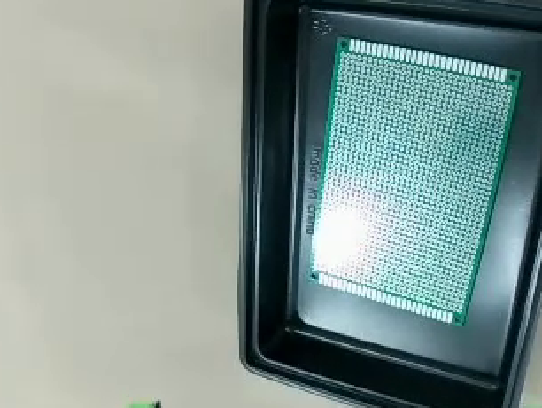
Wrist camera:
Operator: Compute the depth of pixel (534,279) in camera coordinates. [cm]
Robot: 23.2 cm
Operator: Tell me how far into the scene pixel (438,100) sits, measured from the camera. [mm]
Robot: 258 mm
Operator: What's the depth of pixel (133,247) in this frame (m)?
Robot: 0.368 m
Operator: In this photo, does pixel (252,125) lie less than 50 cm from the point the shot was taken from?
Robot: yep
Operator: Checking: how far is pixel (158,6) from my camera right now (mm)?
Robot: 312 mm
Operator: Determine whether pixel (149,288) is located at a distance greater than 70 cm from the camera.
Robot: nope
